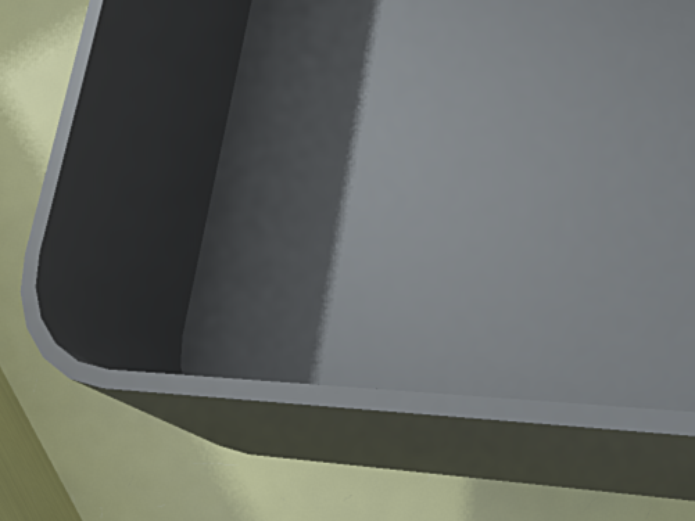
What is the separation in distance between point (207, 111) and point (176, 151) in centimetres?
2.4

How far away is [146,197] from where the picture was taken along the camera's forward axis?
0.363 m

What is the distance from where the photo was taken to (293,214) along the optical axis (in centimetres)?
38.4

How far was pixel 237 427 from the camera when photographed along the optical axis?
317 mm

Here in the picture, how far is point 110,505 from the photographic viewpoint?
45.9 centimetres

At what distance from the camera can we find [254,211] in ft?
1.279

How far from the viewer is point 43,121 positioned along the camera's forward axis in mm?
505

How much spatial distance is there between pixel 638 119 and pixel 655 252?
1.65 inches

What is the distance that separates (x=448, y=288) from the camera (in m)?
0.354

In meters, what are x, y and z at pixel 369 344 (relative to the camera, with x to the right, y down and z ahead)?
(0.007, 0.025, 0.357)

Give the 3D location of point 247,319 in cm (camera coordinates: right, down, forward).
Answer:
(-3.2, 1.9, 37.7)

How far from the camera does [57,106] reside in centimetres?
50.7

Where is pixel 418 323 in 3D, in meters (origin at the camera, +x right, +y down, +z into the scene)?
(0.021, 0.019, 0.353)

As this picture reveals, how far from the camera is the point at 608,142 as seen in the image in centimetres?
35.0
